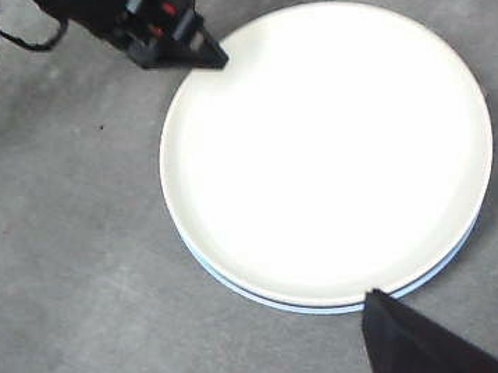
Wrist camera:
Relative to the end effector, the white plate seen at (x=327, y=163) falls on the right.
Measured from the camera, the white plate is 42.5 cm away.
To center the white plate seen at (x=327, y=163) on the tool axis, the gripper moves 10.7 cm to the right and 8.3 cm down.
